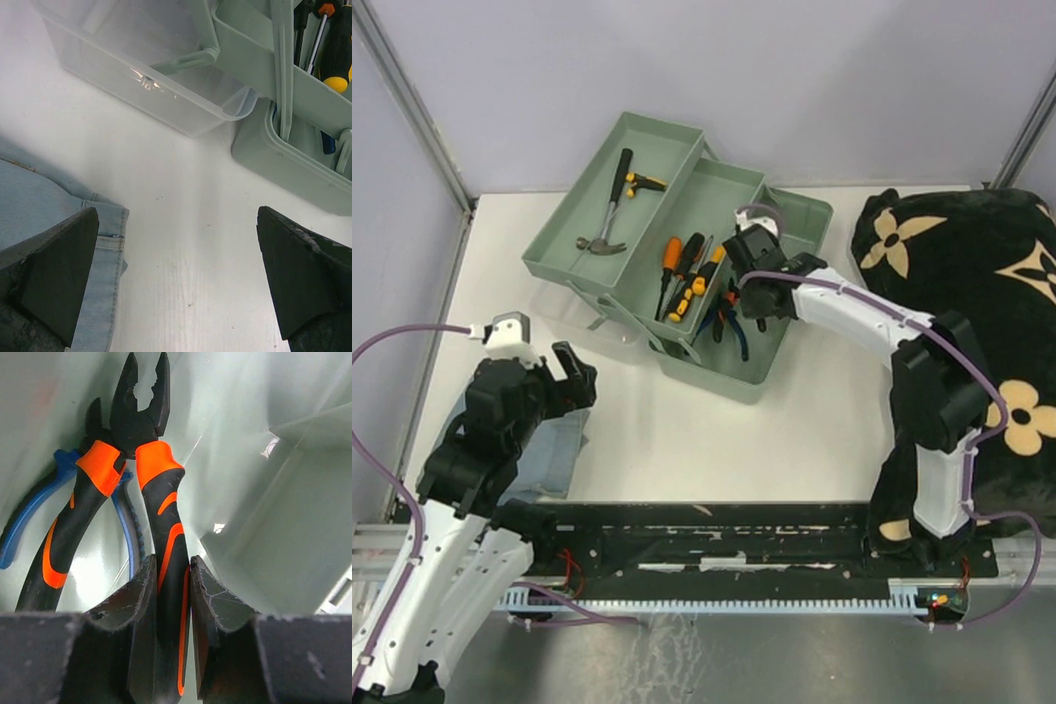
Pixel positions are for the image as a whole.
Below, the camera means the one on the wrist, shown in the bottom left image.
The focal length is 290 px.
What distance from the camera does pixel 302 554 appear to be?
161mm

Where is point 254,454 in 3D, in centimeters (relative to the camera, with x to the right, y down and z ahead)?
(6.1, -5.6, 21.9)

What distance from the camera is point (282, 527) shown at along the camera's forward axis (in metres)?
0.194

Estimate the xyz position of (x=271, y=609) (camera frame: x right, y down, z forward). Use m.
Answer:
(0.054, 0.046, 0.160)

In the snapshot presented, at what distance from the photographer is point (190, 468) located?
0.221m

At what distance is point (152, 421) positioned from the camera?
15.1 centimetres

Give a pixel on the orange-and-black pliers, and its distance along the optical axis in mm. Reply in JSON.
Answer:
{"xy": [157, 476], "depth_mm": 134}

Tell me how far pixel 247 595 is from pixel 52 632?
16.4 centimetres

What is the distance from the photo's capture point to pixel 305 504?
182 millimetres

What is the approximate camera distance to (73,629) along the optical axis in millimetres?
33

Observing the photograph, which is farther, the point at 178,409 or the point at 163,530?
the point at 178,409

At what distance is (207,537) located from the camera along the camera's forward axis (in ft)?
0.763

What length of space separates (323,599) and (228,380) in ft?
0.536

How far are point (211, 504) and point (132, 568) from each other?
80 mm

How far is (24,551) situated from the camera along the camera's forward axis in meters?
0.232

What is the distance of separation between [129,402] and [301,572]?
0.134 m

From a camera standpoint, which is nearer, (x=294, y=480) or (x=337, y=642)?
(x=337, y=642)

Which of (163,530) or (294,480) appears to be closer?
(163,530)
